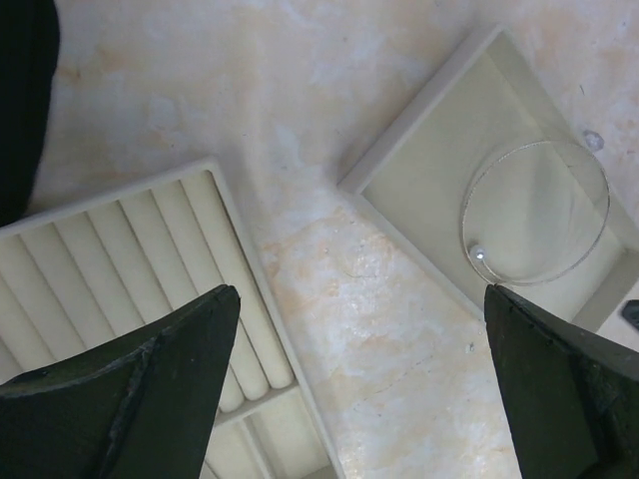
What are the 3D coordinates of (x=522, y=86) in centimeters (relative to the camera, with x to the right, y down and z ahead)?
(13.0, -9.8, 26.4)

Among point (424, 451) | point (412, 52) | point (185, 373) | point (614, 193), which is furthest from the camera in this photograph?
point (424, 451)

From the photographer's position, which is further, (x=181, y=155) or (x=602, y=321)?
(x=602, y=321)

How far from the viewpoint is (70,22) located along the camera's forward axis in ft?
0.70

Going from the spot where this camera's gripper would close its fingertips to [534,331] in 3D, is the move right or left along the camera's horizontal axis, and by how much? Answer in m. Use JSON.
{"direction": "right", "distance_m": 0.038}

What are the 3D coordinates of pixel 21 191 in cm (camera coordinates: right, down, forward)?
(-13.7, -2.2, 21.1)

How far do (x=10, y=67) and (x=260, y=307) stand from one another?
15.8 cm

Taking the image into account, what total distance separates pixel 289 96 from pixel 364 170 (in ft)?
0.19

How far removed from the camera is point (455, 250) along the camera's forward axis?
292mm

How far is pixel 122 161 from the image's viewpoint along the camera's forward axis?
231 millimetres

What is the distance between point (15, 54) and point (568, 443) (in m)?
0.24

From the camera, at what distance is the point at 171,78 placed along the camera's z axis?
0.747 feet

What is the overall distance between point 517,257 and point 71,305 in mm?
282

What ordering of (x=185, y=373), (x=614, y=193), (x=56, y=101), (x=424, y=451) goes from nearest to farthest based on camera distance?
(x=185, y=373) → (x=56, y=101) → (x=614, y=193) → (x=424, y=451)

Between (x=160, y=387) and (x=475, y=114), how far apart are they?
25.2cm

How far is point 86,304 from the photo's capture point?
22.7 cm

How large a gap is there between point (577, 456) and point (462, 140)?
0.23 m

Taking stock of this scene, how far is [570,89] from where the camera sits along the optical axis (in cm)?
29.0

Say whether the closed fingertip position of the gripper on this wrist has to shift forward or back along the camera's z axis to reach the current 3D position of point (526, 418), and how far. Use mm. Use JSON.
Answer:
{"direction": "back", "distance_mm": 43}

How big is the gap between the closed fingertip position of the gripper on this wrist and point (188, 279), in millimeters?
123

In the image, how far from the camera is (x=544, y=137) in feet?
0.95

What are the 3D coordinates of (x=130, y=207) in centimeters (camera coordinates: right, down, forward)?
(-9.3, -1.6, 22.2)

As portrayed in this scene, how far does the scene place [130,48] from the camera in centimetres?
22.0

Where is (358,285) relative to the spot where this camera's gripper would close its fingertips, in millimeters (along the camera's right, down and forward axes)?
(12, 11, 133)

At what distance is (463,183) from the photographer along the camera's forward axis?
0.926 ft

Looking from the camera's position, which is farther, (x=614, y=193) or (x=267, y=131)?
(x=614, y=193)

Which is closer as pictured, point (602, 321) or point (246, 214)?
point (246, 214)
